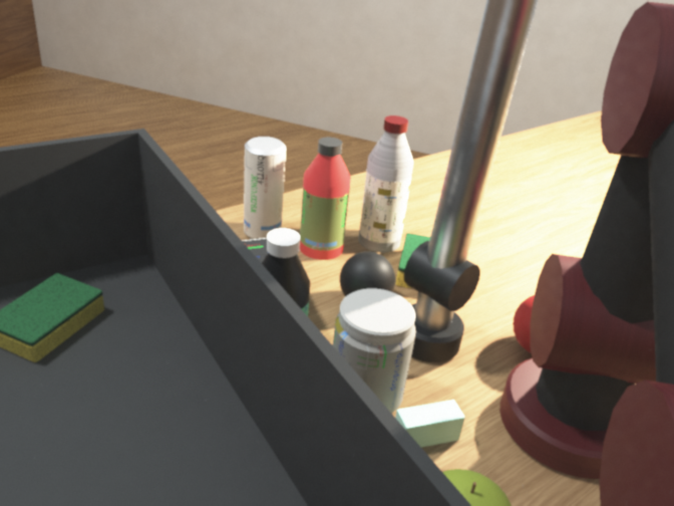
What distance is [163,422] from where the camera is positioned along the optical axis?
60.6 centimetres

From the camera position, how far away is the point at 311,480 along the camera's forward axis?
1.725 ft

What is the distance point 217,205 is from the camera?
2779mm

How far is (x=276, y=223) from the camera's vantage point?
88.7 cm

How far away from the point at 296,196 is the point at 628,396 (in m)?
0.709

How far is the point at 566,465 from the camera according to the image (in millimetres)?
593

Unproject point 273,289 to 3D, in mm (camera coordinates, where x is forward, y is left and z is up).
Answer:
(514, 50, -29)

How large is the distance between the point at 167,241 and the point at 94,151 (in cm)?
13.1

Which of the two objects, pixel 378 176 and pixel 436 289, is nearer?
pixel 436 289

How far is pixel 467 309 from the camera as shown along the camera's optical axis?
80.5cm

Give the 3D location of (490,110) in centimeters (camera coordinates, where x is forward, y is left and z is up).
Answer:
(58.6, -13.6, 12.6)

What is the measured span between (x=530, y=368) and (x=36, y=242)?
565 millimetres

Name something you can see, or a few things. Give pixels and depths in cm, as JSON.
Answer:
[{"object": "block", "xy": [432, 423], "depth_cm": 59.9}, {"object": "jar", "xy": [377, 340], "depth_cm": 58.3}, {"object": "bottle", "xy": [325, 203], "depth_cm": 82.4}]

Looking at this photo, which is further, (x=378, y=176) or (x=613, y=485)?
(x=378, y=176)

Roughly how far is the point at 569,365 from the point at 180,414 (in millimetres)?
354

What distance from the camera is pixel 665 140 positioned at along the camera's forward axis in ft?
1.390

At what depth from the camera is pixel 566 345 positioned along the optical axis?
0.543 m

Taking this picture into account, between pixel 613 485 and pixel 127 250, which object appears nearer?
pixel 613 485
